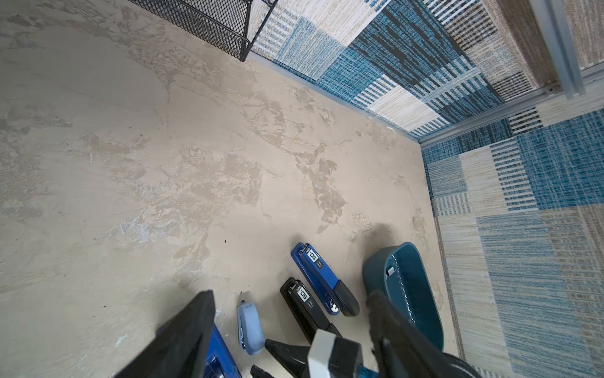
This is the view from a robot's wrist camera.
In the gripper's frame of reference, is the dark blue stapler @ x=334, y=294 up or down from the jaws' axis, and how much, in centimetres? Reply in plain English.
The up/down offset of the dark blue stapler @ x=334, y=294 from the tool axis, in the end effector's frame, is 24.6 cm down.
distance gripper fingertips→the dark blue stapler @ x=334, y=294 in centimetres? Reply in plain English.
Measured from the fingertips, the dark blue stapler @ x=334, y=294 is 32.1 cm away.
